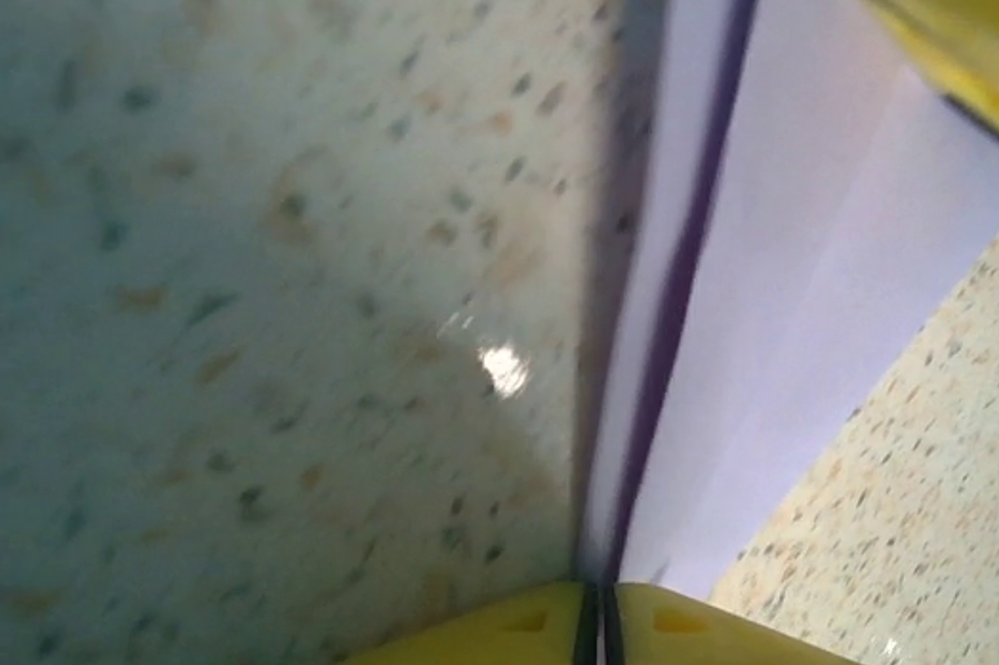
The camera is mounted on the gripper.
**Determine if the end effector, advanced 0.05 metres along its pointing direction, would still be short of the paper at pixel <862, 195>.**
No

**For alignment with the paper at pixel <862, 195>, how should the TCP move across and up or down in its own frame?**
Right 0.034 metres; up 0.046 metres

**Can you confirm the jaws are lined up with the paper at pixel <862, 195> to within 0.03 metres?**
No

